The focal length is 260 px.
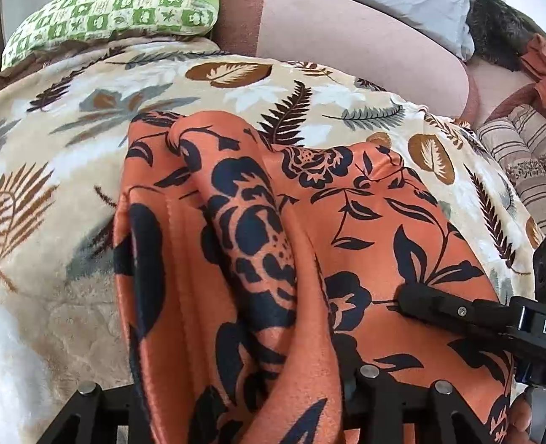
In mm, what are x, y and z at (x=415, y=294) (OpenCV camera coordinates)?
(75, 35, 117)

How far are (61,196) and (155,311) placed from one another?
0.19 m

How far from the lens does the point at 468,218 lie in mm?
301

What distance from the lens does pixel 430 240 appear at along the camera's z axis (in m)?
0.15

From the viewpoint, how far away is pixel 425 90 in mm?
547

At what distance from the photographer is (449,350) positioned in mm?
102

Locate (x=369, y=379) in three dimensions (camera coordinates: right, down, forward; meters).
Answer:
(0.033, 0.051, 0.069)

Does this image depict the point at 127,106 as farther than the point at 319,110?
No

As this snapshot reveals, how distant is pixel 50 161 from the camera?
18.5 centimetres

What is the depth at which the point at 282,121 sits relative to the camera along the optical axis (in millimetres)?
305

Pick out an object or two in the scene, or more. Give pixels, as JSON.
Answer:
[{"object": "blanket", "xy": [32, 220]}]

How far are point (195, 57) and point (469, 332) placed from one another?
0.52 m

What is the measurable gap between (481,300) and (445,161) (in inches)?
15.30

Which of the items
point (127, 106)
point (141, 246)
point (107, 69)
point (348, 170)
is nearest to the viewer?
point (141, 246)

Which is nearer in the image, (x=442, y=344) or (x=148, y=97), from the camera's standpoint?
(x=442, y=344)

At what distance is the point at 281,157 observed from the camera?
0.18m

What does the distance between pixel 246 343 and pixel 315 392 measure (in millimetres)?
29

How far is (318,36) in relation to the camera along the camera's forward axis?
0.47m
